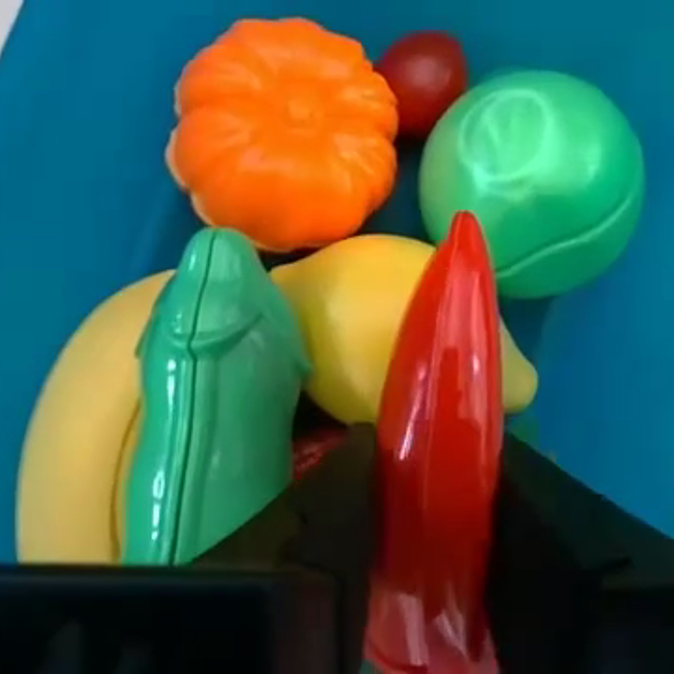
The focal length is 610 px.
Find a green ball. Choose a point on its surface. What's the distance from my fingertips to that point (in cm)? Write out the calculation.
Where the fingertips would meet: at (423, 449), depth ≈ 11.0 cm
Green ball: at (530, 178), depth ≈ 11.8 cm
Ahead = object depth - fingertip depth = 11.8 - 11.0 = 0.8 cm
Right of the fingertips ≈ 2.2 cm
Down from the fingertips ≈ -5.1 cm
Straight-line distance = √(ahead² + right² + down²) = √(0.8² + 2.2² + (-5.1)²) = 5.6 cm
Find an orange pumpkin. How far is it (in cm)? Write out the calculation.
Position in the image: (287, 128)
Edge pixels: (171, 135), (395, 135)
Apparent size = 395 - 171 = 224 px
Actual size ≈ 4.8 cm
Distance from the camera = focal length × actual size / apparent size = 610 × 4.8 / 224 = 13.1 cm
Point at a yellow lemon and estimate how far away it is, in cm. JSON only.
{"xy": [345, 321], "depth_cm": 11.9}
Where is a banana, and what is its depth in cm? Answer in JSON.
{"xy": [70, 450], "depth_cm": 11.2}
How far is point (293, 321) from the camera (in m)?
0.116
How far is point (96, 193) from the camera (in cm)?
15.2
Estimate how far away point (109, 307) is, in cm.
12.2
